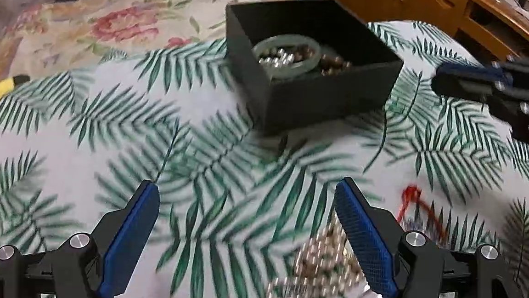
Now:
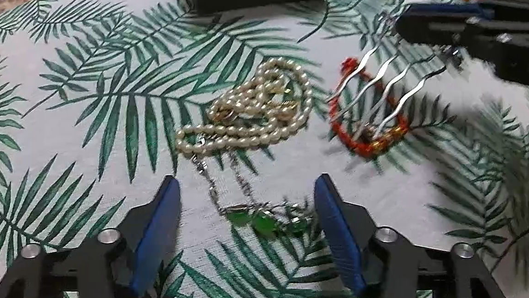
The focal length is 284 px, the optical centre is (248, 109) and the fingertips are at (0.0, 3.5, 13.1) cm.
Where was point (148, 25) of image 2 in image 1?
[211, 146]
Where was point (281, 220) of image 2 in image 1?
out of view
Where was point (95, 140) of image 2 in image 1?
[183, 289]
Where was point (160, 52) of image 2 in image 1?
[233, 187]
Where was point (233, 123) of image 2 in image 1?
[315, 275]
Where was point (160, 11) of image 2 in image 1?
[220, 124]
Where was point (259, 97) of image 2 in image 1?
[337, 247]
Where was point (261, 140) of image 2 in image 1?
[338, 289]
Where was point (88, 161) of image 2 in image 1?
out of view
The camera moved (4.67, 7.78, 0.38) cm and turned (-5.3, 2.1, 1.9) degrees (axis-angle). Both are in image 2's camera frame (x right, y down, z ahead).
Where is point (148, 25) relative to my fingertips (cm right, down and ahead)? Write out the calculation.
Same point in image 1: (211, 146)
Lens distortion: too large to triangulate
Depth by eye ≈ 21.6 cm
Right of the camera ≈ -8.2 cm
Down from the camera ≈ -6.9 cm
From the fingertips = (right, down, depth) - fingertips = (-8.2, -6.9, 21.6) - (0.0, 3.5, 13.1) = (-8.2, -10.4, 8.5) cm
Between the fingers? no
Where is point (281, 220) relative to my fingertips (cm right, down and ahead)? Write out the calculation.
Same point in image 1: out of view, so can't triangulate
Depth by eye ≈ 12.3 cm
Right of the camera ≈ 1.5 cm
Down from the camera ≈ 5.1 cm
From the fingertips = (right, down, depth) - fingertips = (1.5, 5.1, 12.3) - (0.0, 3.5, 13.1) = (1.5, 1.6, -0.8) cm
Between the fingers? maybe
